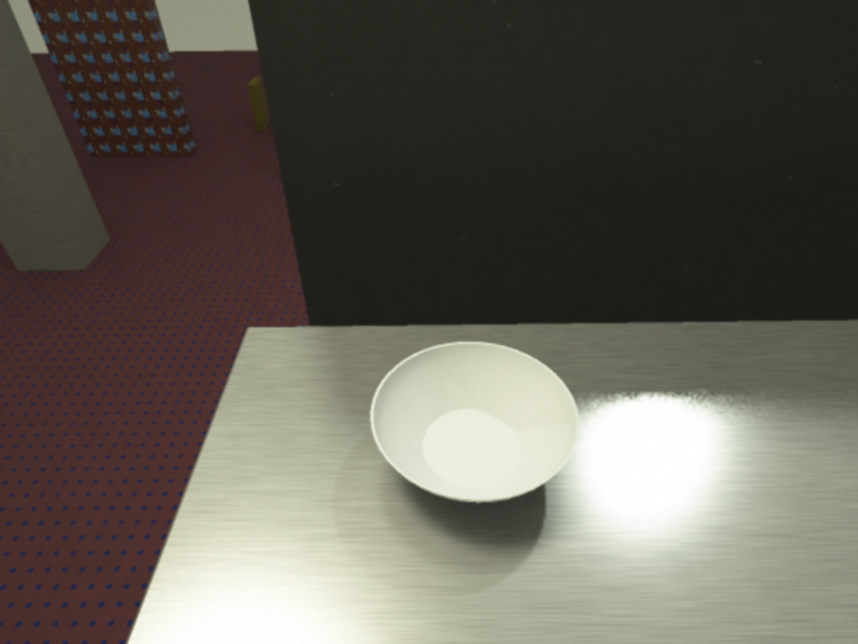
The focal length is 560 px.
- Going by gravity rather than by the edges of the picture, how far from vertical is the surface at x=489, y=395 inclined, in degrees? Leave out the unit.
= 47
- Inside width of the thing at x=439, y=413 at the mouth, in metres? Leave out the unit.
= 0.09
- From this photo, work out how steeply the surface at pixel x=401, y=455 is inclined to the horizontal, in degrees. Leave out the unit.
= 48
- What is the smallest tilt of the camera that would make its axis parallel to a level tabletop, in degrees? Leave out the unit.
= 39
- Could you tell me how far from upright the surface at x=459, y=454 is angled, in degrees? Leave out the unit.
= 90
